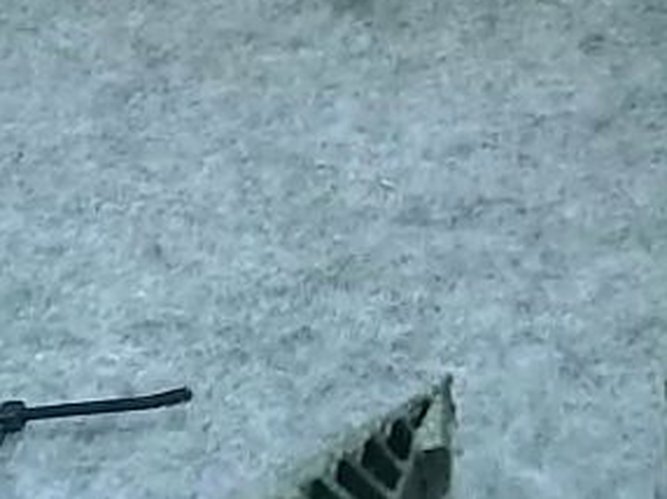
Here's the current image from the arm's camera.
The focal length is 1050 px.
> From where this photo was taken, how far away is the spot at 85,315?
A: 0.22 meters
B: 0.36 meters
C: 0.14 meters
A
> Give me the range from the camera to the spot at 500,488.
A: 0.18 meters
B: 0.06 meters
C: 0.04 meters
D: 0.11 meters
A
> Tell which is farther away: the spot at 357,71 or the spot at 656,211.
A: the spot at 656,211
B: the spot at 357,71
B
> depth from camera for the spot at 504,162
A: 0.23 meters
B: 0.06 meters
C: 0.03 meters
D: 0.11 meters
A
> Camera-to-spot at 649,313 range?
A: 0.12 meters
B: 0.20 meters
B
